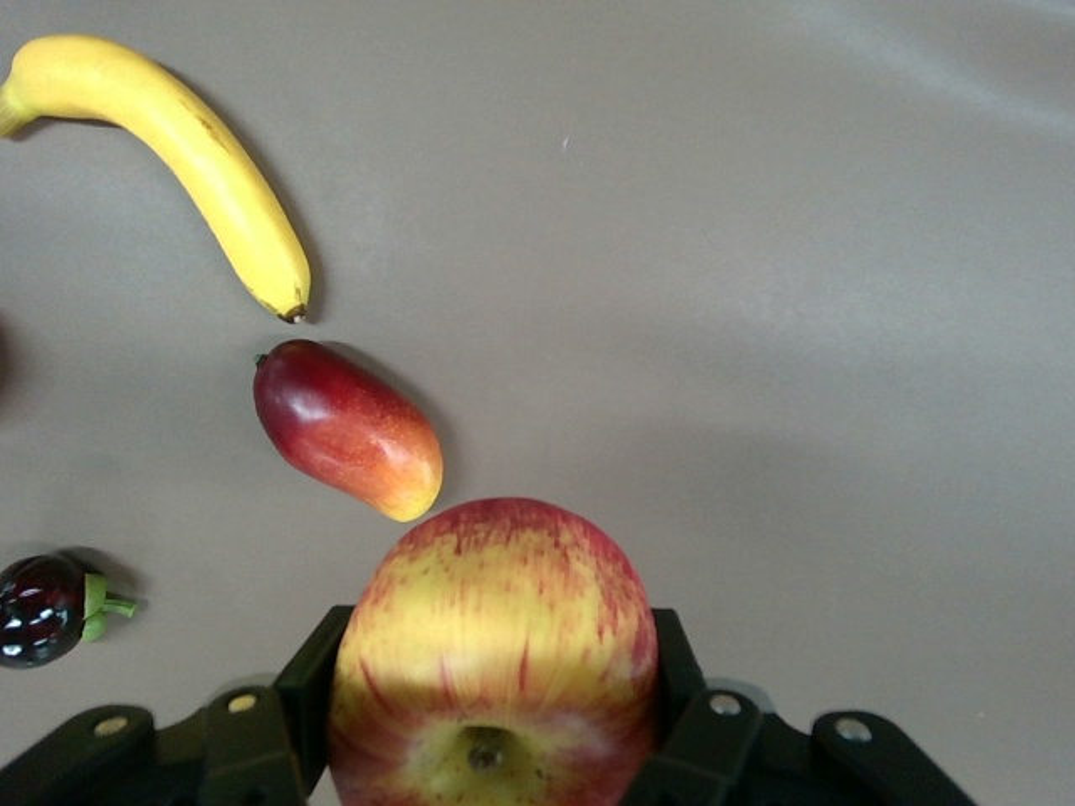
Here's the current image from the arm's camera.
<question>I need the width of the mango seen at [348, 429]. Answer in cm. Digits only.</question>
<answer>6.4</answer>
<question>how far away is the small dark purple fruit seen at [44, 608] from the camera in this shot
Answer in cm. Digits only.</question>
<answer>35.9</answer>
<question>How long is it, the mango seen at [348, 429]? Answer in cm. Digits only.</question>
<answer>11.6</answer>
<question>The apple seen at [492, 659] and the banana seen at [190, 155]: which one is nearer to the camera?</question>
<answer>apple</answer>
